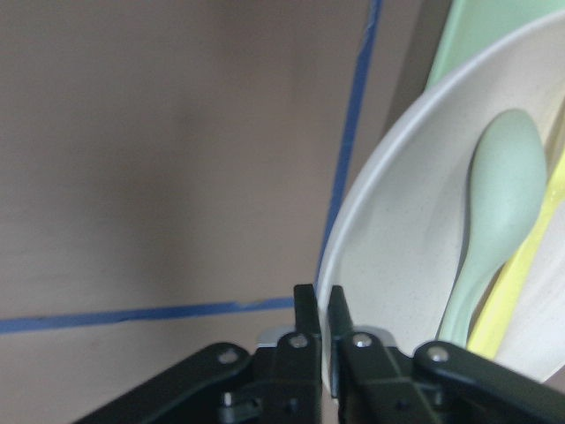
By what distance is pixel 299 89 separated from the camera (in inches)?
10.18

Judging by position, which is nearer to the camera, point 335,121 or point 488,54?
point 488,54

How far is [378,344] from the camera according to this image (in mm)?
108

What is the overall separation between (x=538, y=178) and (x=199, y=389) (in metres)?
0.15

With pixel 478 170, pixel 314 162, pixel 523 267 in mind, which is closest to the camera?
pixel 478 170

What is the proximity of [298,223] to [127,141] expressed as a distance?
4.92 inches

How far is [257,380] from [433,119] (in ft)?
0.35

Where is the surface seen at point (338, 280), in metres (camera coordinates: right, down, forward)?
(0.020, 0.028, 0.165)

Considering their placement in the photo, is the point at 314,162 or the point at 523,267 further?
the point at 314,162

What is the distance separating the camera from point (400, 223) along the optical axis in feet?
0.54

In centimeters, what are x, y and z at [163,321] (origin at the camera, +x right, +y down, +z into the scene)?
(-8.9, 7.8, 29.2)

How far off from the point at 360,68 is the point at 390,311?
6.22 inches

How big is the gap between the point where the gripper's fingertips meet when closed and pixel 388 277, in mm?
36

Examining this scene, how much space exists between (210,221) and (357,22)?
6.14 inches

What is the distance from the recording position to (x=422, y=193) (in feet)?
0.53

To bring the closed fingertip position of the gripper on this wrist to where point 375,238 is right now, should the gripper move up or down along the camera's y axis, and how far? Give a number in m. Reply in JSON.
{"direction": "up", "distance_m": 0.027}

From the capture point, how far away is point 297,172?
0.28 m

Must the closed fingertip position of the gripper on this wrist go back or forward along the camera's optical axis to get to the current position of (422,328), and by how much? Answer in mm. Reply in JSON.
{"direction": "forward", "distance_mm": 39}

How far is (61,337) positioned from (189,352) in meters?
0.09

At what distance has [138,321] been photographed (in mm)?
286

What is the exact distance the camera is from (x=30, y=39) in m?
0.21

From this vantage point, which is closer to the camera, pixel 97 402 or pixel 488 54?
pixel 488 54

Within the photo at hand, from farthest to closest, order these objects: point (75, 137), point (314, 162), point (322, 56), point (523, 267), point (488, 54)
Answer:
point (314, 162) > point (322, 56) > point (75, 137) > point (523, 267) > point (488, 54)

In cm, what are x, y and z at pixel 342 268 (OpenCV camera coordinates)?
(2.1, 2.3, 16.2)

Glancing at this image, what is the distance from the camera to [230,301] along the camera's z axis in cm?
30.3

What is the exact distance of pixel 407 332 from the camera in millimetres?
196

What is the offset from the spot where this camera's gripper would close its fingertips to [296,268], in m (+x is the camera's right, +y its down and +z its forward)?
(-0.007, 0.004, 0.151)
